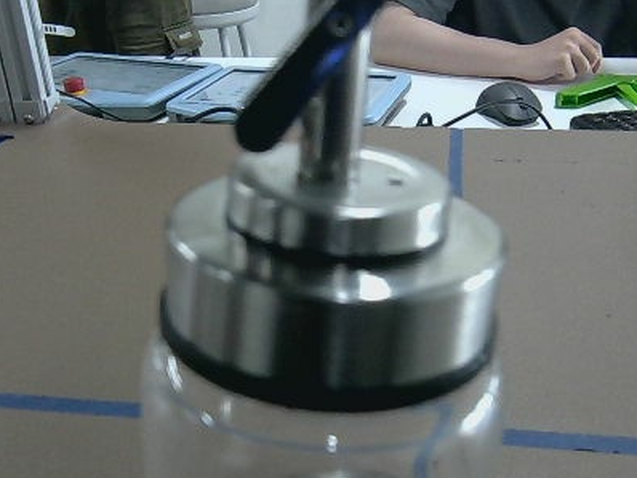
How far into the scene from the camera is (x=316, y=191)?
15.5cm

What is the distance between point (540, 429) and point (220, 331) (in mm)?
205

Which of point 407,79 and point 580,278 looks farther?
point 407,79

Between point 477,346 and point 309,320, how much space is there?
0.044 m

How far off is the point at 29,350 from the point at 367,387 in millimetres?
274

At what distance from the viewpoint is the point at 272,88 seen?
15.2 centimetres

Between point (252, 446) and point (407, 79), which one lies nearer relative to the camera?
point (252, 446)

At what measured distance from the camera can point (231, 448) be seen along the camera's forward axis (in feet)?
0.564

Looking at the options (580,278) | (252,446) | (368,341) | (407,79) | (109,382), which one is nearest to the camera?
(368,341)

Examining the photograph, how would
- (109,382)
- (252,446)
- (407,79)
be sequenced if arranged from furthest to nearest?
(407,79) > (109,382) > (252,446)

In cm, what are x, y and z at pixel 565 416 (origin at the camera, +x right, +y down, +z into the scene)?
(10.8, 7.7, 31.8)

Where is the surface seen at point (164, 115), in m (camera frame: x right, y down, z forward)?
(-0.214, -0.171, 1.041)

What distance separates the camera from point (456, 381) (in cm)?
16.1

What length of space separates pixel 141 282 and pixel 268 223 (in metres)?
0.298

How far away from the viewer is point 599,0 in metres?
1.280

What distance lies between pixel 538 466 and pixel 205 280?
19.7 centimetres

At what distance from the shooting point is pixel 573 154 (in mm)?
598

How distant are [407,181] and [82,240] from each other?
1.187 feet

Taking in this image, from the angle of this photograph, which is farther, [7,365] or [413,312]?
[7,365]

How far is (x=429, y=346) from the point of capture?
0.154 m

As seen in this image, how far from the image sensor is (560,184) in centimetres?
54.6

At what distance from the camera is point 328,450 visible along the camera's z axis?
0.167 metres

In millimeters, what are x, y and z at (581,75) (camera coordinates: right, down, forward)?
(399, -247, 1132)
